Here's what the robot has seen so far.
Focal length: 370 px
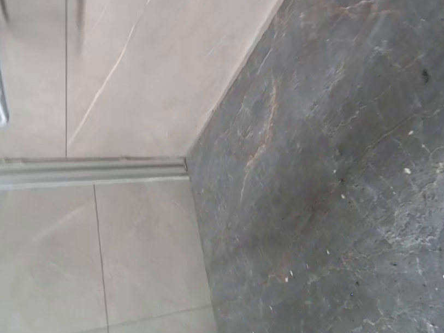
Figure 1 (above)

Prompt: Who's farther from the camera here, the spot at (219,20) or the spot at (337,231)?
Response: spot at (219,20)

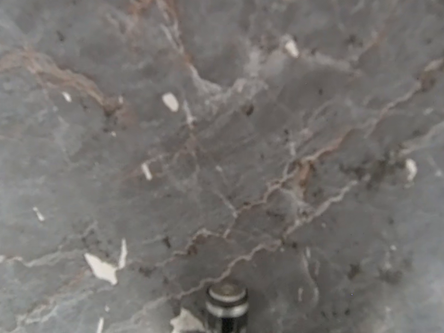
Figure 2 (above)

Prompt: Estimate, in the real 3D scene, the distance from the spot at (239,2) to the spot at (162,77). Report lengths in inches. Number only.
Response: 0.8

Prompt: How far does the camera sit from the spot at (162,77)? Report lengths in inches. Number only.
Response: 3.2

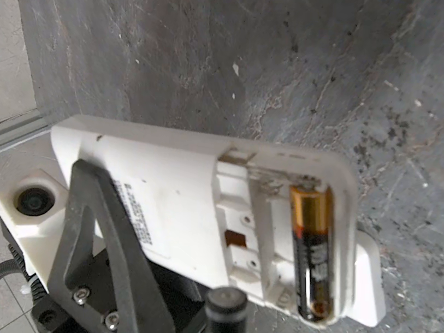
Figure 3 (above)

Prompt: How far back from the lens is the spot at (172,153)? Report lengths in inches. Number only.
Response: 4.5

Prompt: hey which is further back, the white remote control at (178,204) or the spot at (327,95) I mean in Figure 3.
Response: spot at (327,95)

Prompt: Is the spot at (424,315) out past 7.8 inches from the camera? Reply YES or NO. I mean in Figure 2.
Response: NO.

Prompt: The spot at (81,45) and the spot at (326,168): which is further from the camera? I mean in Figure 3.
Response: spot at (81,45)

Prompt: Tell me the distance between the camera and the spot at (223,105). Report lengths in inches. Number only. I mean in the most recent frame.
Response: 9.1

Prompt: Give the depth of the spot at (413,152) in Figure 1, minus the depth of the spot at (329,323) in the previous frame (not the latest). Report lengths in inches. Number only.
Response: 7.3

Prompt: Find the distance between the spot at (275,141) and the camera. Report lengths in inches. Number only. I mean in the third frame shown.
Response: 8.1

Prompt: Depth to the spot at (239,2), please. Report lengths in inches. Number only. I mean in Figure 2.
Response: 3.0

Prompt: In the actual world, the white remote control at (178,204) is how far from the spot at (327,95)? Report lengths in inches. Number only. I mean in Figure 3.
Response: 3.4

